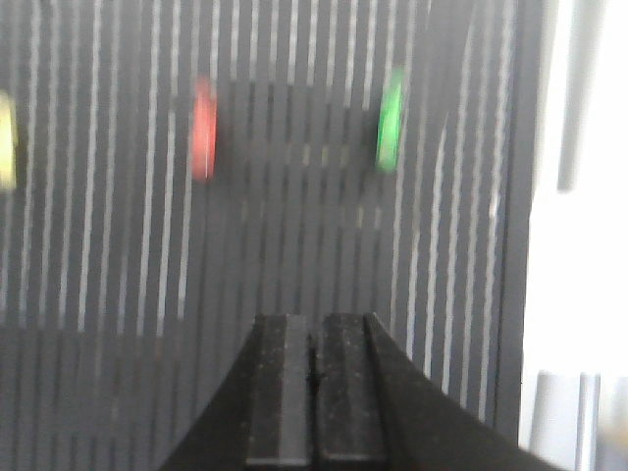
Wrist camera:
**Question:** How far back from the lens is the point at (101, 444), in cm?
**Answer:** approx. 40.6 cm

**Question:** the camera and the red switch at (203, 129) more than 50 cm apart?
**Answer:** no

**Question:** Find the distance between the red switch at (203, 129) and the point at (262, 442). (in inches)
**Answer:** approx. 13.6 in

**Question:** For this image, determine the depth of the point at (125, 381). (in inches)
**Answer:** approx. 16.0 in

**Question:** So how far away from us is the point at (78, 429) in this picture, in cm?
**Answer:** approx. 40.6 cm

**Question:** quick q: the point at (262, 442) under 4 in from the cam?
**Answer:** yes

